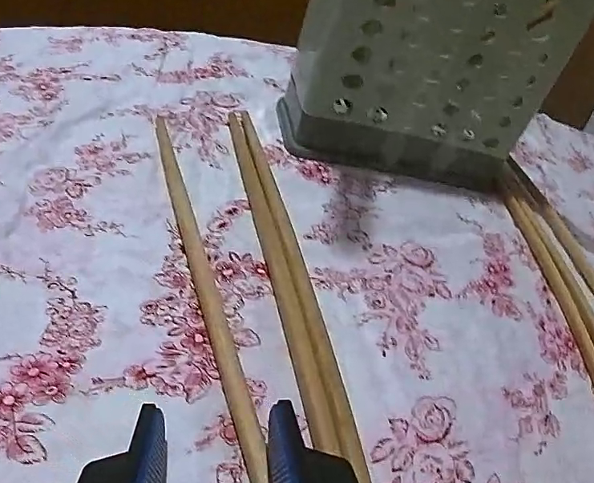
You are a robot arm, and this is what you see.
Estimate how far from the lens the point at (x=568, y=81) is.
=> Around 160.2 centimetres
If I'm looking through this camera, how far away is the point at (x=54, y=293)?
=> Around 15.0 centimetres
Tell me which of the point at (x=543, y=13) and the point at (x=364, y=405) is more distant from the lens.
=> The point at (x=543, y=13)
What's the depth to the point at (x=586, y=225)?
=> Around 30.3 centimetres
